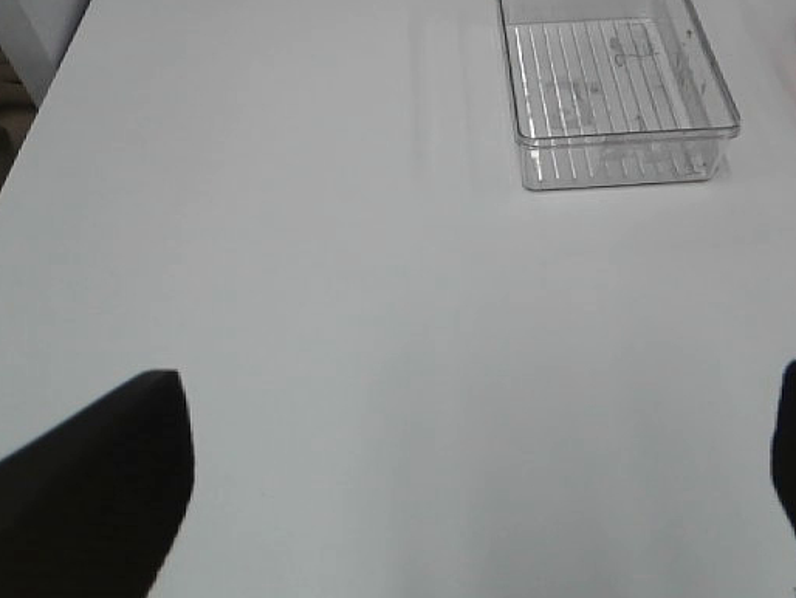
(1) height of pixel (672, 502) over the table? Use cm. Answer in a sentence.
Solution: Its height is 0.0 centimetres.
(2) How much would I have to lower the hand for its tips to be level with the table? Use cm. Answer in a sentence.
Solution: The drop is 24.3 centimetres.
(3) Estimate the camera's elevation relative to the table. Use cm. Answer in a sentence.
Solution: It's 35.6 centimetres up.
